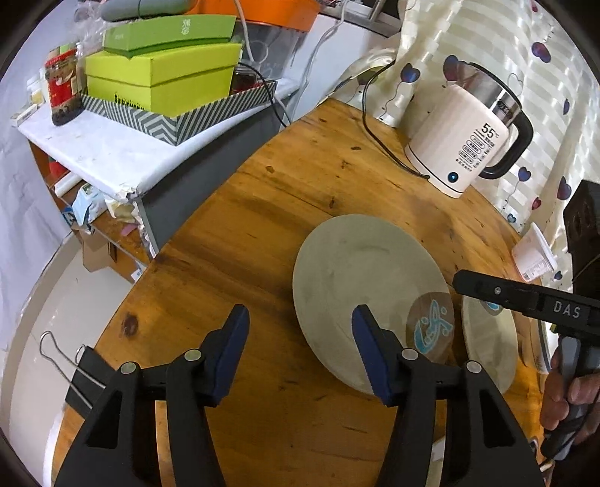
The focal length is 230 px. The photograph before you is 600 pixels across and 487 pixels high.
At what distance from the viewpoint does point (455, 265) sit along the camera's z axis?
0.239 meters

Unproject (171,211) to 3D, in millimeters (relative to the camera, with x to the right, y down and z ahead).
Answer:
(-172, -54, 276)

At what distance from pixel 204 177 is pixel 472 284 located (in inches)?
13.59

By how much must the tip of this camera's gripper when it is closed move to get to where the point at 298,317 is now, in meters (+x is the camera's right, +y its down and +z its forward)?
(0.000, 0.005, 0.002)

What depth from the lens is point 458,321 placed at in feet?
0.632

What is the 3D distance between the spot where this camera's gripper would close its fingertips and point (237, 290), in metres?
0.046

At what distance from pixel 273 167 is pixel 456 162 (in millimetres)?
299

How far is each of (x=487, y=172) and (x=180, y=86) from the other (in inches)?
21.13

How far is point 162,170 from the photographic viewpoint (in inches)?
7.75

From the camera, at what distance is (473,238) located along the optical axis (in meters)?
0.297

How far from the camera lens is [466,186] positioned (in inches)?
13.10

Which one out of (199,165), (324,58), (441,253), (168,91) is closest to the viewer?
(168,91)

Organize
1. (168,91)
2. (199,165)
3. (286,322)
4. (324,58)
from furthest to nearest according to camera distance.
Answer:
(324,58) > (199,165) > (168,91) > (286,322)

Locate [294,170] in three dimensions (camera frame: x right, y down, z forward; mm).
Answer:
(-4, -85, 235)

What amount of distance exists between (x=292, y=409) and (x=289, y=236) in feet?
0.423

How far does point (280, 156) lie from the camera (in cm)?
24.3

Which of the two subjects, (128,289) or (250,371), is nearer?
(250,371)

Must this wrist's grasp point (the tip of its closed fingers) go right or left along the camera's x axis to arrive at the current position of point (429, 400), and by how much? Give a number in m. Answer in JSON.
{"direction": "right", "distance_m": 0.040}

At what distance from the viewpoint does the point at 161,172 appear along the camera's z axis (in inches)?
7.76

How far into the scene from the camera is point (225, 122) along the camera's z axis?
267 millimetres

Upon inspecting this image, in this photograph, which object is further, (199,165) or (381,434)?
(199,165)

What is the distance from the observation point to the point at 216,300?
0.466 ft

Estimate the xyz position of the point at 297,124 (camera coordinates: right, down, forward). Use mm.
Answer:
(-1, -184, 301)

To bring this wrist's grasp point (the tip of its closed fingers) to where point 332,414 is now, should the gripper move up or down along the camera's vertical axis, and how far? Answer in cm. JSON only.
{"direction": "down", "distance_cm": 7.2}

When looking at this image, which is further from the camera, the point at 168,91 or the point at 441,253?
the point at 441,253

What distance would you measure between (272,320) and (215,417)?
0.245 feet

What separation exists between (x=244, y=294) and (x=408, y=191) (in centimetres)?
26.2
